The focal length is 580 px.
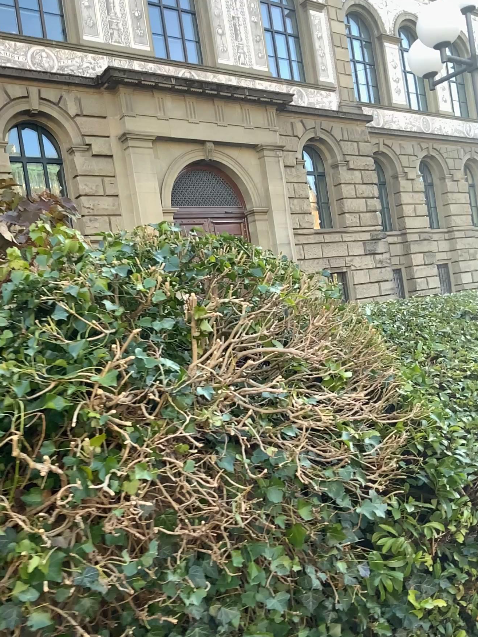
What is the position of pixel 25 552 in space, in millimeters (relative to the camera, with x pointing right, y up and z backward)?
(-559, -611, -1516)

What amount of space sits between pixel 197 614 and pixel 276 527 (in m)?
0.38

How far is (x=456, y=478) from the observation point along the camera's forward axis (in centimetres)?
249

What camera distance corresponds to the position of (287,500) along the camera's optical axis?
196 cm

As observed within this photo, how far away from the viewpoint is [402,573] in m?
2.21

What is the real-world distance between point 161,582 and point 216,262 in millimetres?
1252

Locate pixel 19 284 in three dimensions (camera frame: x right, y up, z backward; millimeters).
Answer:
(-764, 118, -2025)

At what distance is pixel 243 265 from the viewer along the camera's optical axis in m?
2.52

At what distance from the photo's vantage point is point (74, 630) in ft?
4.59

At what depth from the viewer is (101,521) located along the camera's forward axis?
5.45ft

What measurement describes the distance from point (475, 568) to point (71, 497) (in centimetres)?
180

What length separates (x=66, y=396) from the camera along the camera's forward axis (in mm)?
1768

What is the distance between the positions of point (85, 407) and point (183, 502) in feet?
1.38

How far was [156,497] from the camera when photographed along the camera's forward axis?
1752mm

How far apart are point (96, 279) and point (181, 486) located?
779mm

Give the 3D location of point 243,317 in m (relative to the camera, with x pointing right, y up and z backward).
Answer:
(0.02, 0.00, -2.18)

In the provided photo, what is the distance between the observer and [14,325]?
2023 millimetres
